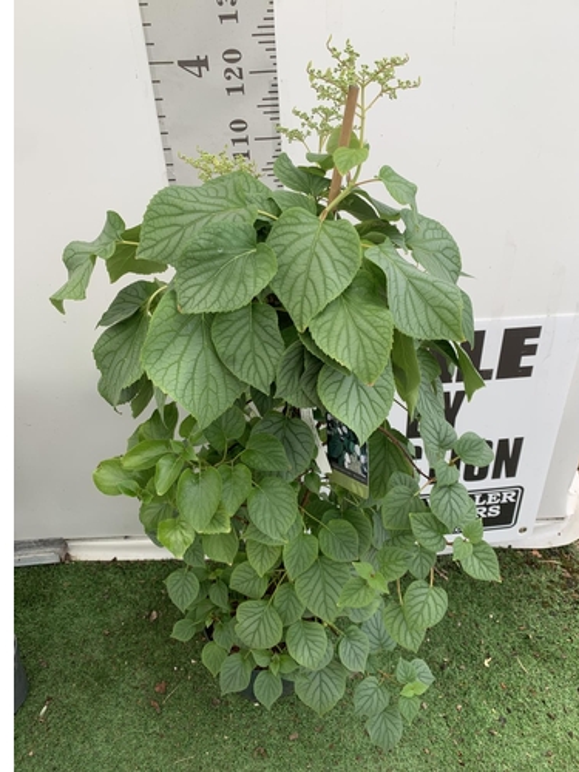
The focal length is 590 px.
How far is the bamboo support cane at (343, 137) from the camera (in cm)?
65.4
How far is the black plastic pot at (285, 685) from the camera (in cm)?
126.6
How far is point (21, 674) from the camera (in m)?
1.27
